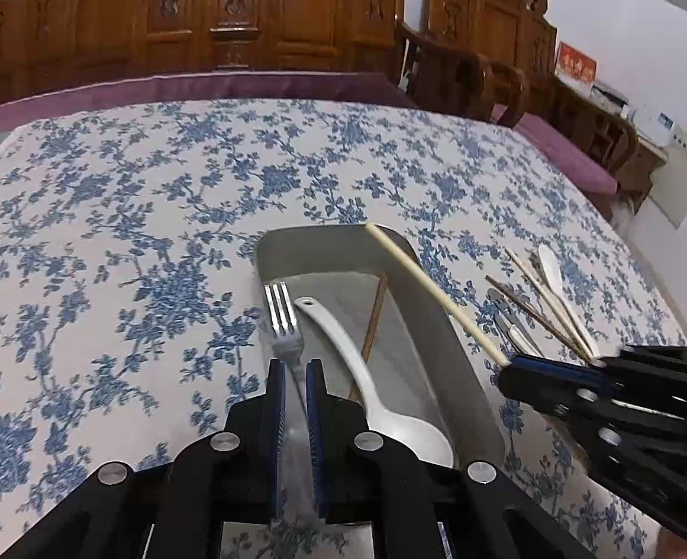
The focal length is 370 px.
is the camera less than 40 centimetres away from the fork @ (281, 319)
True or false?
True

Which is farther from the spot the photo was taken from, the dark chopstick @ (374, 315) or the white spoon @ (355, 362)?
The dark chopstick

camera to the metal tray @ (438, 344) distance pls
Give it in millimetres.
About 258 millimetres

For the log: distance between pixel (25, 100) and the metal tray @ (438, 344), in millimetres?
About 1406 millimetres

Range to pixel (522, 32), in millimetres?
About 1180 millimetres

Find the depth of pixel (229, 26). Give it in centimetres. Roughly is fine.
About 95 centimetres

